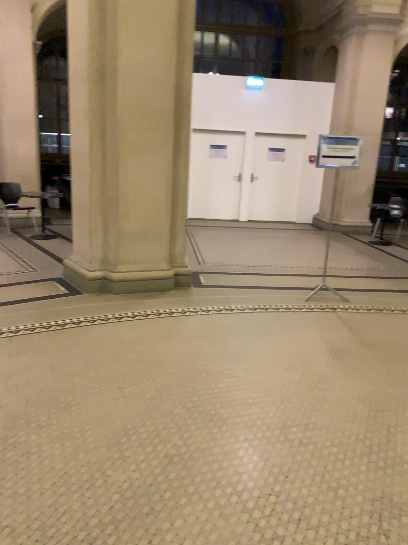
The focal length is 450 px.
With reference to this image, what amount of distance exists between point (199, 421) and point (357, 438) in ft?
2.91

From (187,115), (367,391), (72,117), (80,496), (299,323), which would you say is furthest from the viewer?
(187,115)

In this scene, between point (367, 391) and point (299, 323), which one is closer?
point (367, 391)

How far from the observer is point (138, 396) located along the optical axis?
282cm

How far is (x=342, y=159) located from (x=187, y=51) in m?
1.95

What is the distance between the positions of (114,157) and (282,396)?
2935 mm

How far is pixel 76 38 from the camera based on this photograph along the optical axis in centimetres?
428

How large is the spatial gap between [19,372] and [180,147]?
292 centimetres

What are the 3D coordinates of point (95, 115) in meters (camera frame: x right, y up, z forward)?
(-1.08, 1.52, 4.52)

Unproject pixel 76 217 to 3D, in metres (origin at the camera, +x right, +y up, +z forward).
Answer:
(-1.35, 0.53, 4.78)

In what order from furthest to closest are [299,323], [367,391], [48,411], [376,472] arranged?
[299,323]
[367,391]
[48,411]
[376,472]

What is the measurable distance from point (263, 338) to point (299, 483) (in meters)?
1.73

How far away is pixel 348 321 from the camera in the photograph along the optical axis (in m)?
4.35

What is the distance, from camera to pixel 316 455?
2.34 m

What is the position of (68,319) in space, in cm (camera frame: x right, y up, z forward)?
(-120, -47, 398)

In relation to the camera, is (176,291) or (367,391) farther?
(176,291)

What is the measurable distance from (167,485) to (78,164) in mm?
3508

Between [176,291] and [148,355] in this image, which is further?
[176,291]

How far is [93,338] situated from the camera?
3.63m

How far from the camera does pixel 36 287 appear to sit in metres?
4.73

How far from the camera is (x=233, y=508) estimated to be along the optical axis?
1.97 meters

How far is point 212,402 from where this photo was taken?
280 cm

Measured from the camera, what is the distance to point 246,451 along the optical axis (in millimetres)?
2350
